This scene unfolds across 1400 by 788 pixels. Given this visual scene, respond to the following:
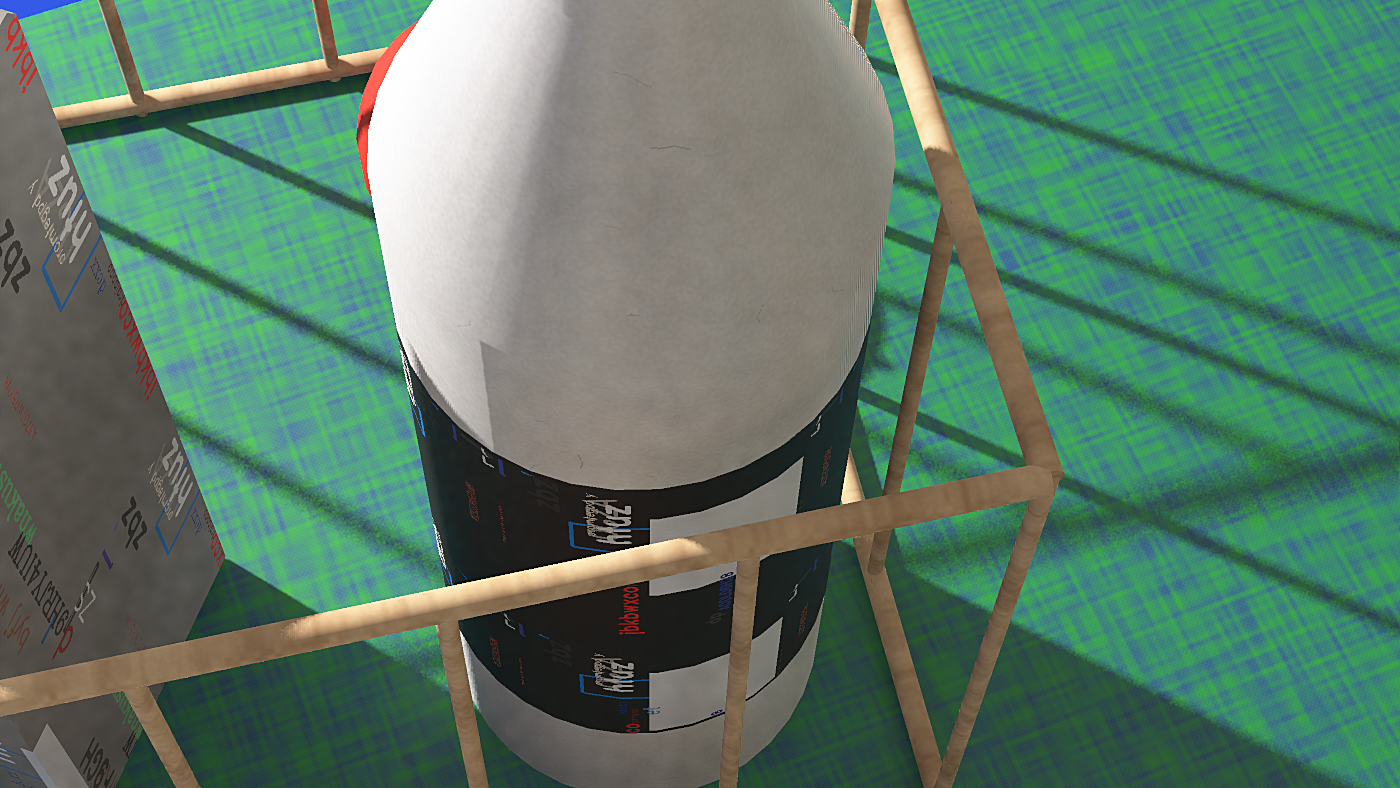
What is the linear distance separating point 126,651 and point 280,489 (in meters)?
0.063

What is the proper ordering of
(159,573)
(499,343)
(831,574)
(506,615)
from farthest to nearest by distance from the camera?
(831,574), (159,573), (506,615), (499,343)

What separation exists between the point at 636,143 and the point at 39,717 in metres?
0.197

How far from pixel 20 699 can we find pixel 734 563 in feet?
0.387

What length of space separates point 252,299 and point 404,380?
0.133 ft

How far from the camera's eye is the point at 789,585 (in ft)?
1.418

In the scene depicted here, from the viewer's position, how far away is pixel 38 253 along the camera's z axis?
38.3cm

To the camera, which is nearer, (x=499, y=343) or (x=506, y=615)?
(x=499, y=343)

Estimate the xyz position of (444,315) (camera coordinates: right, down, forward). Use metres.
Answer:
(-0.035, -0.011, 0.341)

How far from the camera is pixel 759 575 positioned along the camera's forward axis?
41.5 centimetres

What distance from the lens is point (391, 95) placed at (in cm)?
34.6

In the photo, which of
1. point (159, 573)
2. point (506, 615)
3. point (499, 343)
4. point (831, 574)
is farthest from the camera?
point (831, 574)

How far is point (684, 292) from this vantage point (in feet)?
1.078

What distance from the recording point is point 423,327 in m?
0.354

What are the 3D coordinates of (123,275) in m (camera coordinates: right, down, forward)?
(-0.130, -0.027, 0.556)

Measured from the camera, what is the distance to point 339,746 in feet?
1.662

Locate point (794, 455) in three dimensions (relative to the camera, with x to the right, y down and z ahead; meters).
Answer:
(0.015, 0.010, 0.381)

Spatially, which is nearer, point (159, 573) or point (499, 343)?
point (499, 343)

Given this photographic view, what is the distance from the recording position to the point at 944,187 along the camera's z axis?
1.262 ft

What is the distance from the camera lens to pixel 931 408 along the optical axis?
54.5 cm

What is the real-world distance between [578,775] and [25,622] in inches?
4.78

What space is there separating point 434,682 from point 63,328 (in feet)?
0.461

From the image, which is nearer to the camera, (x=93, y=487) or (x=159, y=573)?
(x=93, y=487)
